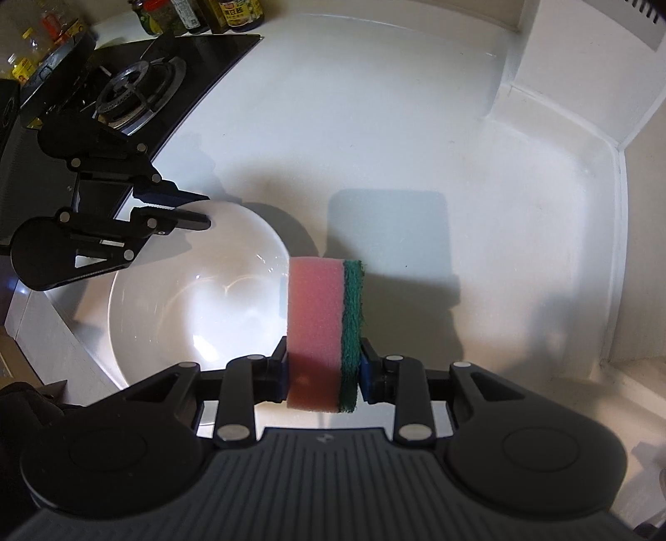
Prompt: Of the spot at pixel 291,535 and the spot at pixel 399,181, which is a longer way from the camera?
Response: the spot at pixel 399,181

Prompt: Find the depth of the spot at pixel 167,187.
Response: That's 21.4 centimeters.

Prompt: Judging by depth only, is the spot at pixel 426,308 nearer to the viewer than the spot at pixel 370,100?
Response: yes

Prompt: Find the real distance, not the image one, between the spot at pixel 426,308 and the spot at pixel 349,220.
Response: Roughly 10.4 centimeters in a straight line.

Prompt: what depth is the spot at pixel 349,220 at
Response: It's about 27.9 centimeters away.

Prompt: how far is the spot at pixel 370,100 from the spot at pixel 362,17 in real life
Response: ~21.2 centimeters

Prompt: how far away is the spot at pixel 362,17 from the camera in this shot
Response: The camera is 36.9 centimeters from the spot at pixel 362,17.

